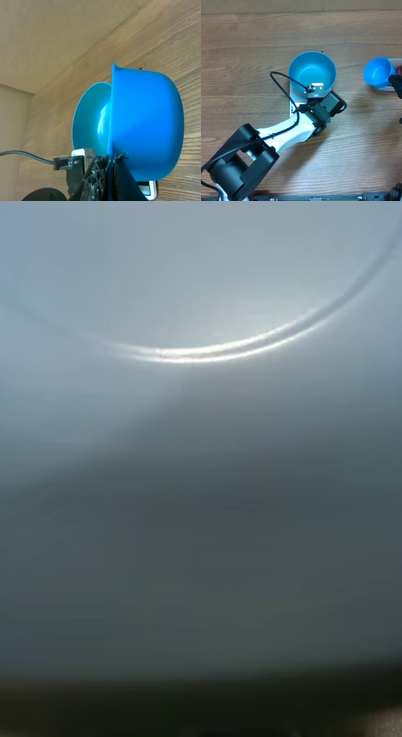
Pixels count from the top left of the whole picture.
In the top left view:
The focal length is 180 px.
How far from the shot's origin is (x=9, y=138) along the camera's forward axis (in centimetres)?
99.7

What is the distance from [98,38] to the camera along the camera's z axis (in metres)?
0.631

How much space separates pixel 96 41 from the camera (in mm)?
643

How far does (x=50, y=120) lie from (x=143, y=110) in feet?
2.460

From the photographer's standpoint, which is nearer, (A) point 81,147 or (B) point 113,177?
(B) point 113,177

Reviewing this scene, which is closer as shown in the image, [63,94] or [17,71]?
[63,94]

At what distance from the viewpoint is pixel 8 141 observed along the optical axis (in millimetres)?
990

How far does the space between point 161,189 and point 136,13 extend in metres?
0.453

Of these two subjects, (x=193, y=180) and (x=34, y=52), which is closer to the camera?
(x=193, y=180)

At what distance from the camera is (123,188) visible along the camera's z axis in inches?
2.38

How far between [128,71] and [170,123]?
40 mm

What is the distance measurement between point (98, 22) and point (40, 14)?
175 millimetres

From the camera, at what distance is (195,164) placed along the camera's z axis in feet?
0.935

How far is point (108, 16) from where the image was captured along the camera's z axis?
1.774ft

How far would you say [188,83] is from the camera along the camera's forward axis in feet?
1.081

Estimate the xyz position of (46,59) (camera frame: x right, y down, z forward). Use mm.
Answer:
(-219, -168, 755)

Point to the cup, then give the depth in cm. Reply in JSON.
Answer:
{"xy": [151, 125], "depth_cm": 9.6}

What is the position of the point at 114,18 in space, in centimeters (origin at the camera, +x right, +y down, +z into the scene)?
(4.4, -24.9, 54.3)
